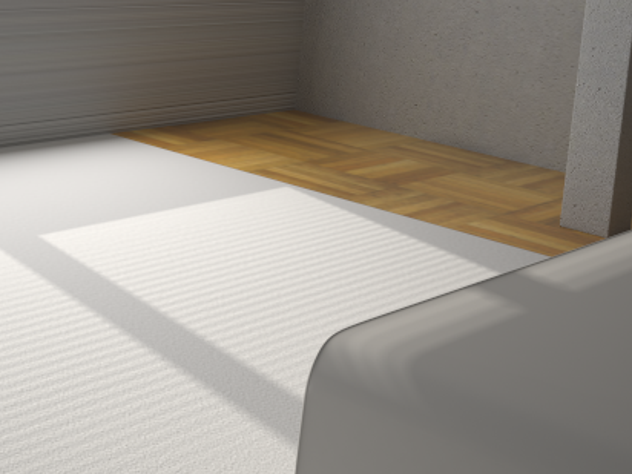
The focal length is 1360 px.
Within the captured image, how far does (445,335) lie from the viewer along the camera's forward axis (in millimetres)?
2366

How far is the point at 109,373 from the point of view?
3.43 metres

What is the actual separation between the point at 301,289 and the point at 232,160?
176cm

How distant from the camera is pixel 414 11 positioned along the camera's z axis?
673 centimetres

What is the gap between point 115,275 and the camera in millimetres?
4184

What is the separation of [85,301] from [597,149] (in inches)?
87.6

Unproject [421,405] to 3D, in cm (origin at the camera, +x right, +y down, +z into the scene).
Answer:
(16, 25, 217)

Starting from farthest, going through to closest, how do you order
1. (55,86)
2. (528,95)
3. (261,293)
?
(528,95) > (55,86) > (261,293)

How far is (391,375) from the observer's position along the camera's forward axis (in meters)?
2.22

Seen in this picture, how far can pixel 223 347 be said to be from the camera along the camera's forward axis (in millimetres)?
3693

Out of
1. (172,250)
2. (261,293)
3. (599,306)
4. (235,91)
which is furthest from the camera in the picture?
(235,91)

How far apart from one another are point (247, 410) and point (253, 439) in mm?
161

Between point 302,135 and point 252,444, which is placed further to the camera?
point 302,135

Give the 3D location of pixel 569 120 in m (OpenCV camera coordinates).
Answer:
(1.16, -0.54, 6.32)

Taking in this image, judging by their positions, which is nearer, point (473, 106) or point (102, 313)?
point (102, 313)

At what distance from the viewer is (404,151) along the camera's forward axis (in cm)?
649

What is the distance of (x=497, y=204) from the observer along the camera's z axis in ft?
18.4

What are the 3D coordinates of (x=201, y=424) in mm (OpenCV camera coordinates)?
(-265, 423, 3201)

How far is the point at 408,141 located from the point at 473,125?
1.07 feet

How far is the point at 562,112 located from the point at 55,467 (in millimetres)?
3969

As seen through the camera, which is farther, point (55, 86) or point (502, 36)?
point (502, 36)

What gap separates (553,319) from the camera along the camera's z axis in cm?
251

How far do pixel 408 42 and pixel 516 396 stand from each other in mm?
4796
